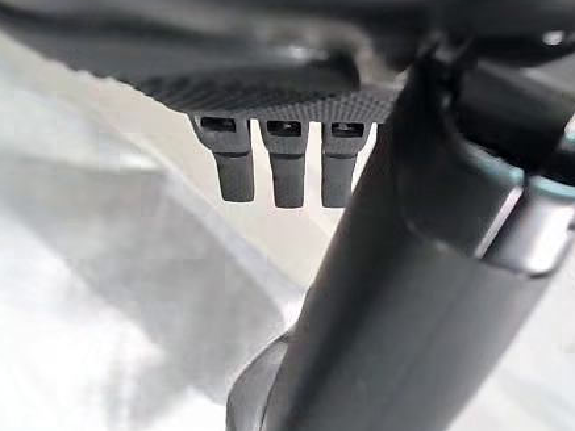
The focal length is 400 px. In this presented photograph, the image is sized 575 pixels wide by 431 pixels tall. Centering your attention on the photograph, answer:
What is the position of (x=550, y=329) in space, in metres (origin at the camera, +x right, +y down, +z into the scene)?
(0.277, 0.119, 0.386)

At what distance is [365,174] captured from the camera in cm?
6.5

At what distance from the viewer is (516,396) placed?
385mm

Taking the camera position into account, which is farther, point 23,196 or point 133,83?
point 23,196

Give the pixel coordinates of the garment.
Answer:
[46,356]

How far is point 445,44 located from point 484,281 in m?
0.034

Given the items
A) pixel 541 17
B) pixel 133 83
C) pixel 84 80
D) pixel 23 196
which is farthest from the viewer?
pixel 84 80

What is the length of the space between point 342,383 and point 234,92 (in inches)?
2.24

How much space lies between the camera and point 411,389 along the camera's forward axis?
6.9cm

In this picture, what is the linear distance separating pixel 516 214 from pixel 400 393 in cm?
3.9

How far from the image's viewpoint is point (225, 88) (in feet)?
0.231

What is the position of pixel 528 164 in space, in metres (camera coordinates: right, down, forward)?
(0.037, -0.008, 0.058)

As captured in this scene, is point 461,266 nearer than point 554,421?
Yes

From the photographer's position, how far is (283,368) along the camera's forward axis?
0.086m

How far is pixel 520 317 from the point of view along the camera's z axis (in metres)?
0.061

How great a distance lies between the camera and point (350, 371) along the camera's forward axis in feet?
0.236

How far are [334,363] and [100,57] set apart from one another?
0.064 metres

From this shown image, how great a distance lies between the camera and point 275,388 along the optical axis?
9.0 cm
